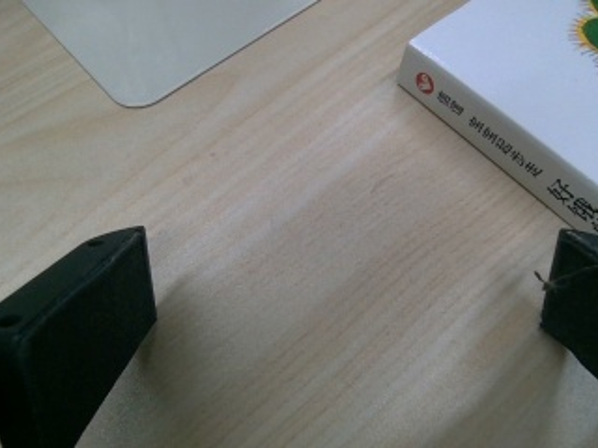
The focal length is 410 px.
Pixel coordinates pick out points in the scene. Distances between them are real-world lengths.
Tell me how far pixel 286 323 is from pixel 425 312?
0.033 metres

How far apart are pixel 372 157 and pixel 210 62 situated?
0.063 meters

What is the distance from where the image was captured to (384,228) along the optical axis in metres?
0.105

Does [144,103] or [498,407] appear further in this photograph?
[144,103]

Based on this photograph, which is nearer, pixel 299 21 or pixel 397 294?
pixel 397 294

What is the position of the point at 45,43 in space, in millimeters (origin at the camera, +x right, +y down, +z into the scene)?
(-86, -62, 141)

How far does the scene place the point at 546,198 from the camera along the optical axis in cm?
10.4

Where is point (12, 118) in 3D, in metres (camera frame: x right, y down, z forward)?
(-0.088, -0.032, 0.127)

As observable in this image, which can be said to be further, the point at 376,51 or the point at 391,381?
the point at 376,51

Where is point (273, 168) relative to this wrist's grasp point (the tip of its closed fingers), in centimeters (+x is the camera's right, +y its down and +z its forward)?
(-2.1, -2.3, 0.2)

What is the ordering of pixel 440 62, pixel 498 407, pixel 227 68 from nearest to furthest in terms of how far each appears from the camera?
pixel 498 407, pixel 440 62, pixel 227 68

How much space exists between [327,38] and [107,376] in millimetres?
119

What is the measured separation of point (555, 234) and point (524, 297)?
21mm

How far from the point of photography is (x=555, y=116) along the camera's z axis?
100mm

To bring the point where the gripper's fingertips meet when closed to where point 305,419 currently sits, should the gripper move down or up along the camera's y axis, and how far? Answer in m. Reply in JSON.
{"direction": "down", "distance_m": 0.035}

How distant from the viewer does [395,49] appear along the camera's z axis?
0.438ft

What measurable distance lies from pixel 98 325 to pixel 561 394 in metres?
0.096

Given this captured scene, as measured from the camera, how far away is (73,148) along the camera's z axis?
12.1 centimetres

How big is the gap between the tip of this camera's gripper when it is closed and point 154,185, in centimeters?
5.7

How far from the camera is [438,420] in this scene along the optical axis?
0.281ft

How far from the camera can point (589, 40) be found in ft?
0.364

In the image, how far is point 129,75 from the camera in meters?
0.132

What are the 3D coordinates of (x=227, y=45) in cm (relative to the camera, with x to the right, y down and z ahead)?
(-2.4, -6.0, 13.7)

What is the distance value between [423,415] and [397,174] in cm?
6.1

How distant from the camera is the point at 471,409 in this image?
8.6 centimetres

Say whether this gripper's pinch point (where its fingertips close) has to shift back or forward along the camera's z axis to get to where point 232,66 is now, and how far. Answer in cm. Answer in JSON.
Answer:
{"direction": "forward", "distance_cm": 2.0}

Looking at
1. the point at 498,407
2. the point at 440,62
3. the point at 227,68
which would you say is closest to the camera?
the point at 498,407
